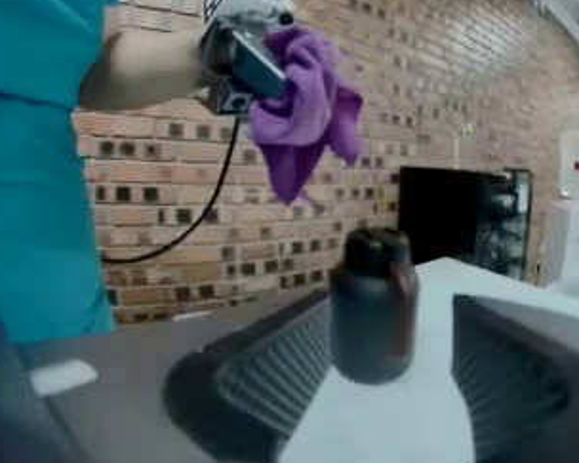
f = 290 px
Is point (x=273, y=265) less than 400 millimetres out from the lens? no
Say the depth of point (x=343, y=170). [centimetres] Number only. 102.5
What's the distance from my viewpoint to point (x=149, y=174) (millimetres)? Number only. 840
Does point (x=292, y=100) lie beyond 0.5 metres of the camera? no
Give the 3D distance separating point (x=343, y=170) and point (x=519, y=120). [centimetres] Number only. 135.9
